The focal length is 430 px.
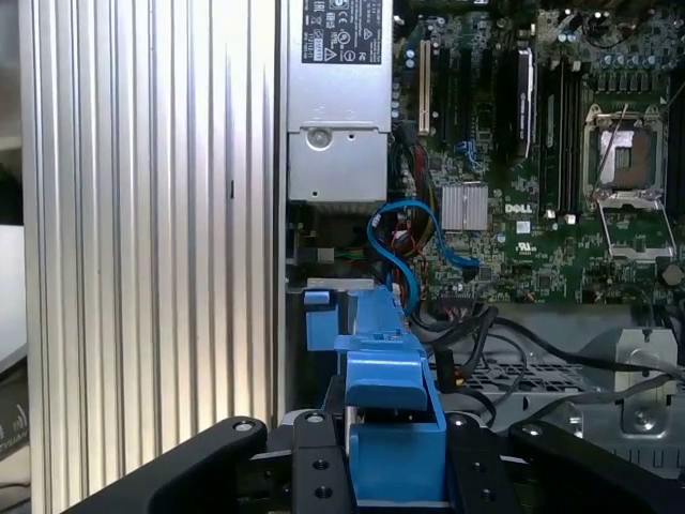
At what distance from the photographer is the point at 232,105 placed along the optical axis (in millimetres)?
432

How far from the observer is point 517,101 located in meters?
0.342

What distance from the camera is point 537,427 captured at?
0.340 feet

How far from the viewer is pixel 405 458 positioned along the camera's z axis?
98 millimetres

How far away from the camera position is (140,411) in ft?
1.441

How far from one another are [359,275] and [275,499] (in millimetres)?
272

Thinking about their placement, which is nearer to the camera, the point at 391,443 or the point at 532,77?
the point at 391,443

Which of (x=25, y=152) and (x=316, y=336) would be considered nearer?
(x=316, y=336)

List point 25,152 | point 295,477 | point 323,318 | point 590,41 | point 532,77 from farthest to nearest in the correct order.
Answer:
point 25,152, point 590,41, point 532,77, point 323,318, point 295,477

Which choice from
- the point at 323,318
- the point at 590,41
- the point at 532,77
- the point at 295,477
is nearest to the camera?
the point at 295,477

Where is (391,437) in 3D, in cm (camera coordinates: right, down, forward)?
(1.2, 4.1, 9.9)

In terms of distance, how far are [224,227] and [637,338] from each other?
38.3 cm

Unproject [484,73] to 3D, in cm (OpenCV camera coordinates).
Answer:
(13.7, -18.3, 40.6)

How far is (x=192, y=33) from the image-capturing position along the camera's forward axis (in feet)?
1.409

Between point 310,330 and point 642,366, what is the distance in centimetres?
26.4

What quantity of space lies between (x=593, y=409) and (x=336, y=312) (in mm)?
229

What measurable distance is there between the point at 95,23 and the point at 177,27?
8.4 centimetres

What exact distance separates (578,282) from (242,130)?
1.216ft

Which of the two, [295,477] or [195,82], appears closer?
[295,477]

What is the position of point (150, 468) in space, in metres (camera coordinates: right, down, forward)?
(-0.039, 0.042, 0.087)

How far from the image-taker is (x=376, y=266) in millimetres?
370

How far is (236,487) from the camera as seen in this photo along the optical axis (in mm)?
99

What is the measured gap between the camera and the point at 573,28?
0.400 m
